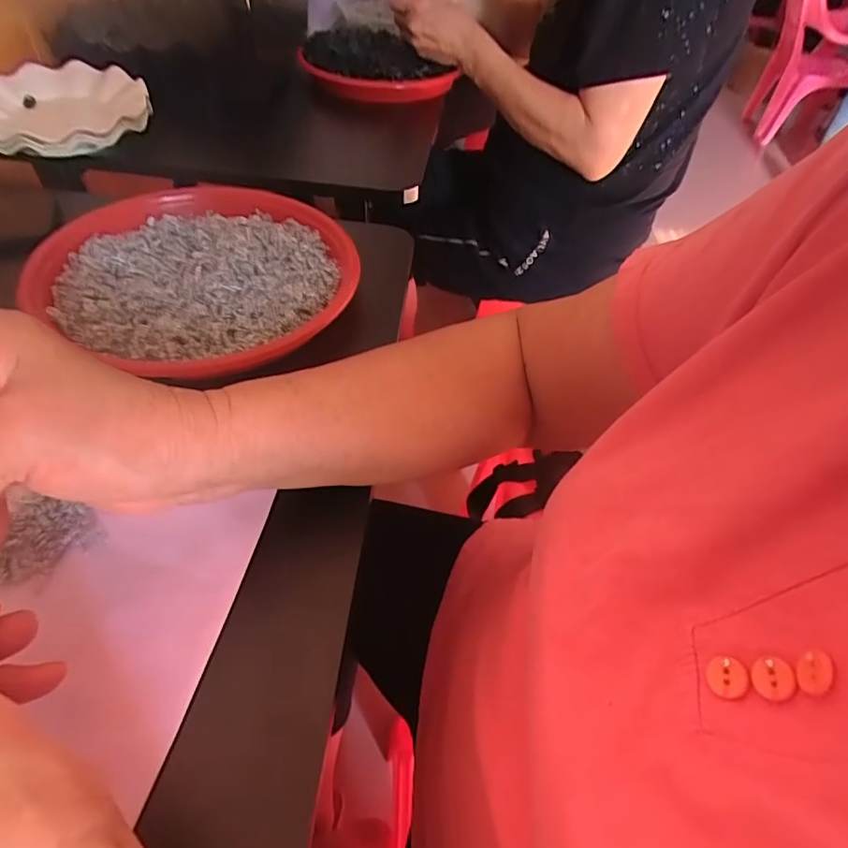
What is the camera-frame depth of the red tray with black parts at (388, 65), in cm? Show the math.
Edge pixels: (298, 51), (459, 76)
True size across the line of sight ≈ 22.9 cm
Size in pixels = √((459 − 298)² + (76 − 51)²) = 163 px
Focal length ≈ 540 px
Distance = focal length × true size / size in pixels = 540 × 22.9 / 163 = 75.9 cm
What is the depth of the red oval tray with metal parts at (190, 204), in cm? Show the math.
Edge pixels: (19, 277), (360, 277)
True size across the line of sight ≈ 26.7 cm
Size in pixels = 360 − 19 = 341 px
Distance = focal length × true size / size in pixels = 540 × 26.7 / 341 = 42.3 cm
